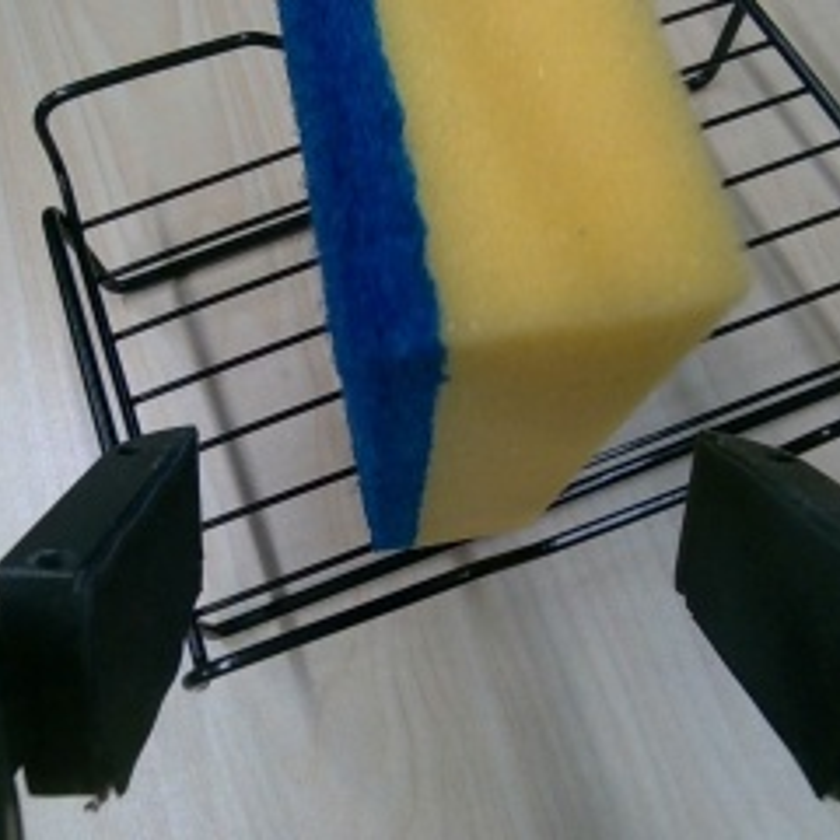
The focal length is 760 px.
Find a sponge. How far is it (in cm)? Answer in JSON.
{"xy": [530, 243], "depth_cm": 6.5}
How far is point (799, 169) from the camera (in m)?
0.23
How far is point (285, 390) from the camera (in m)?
0.21
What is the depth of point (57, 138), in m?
0.25
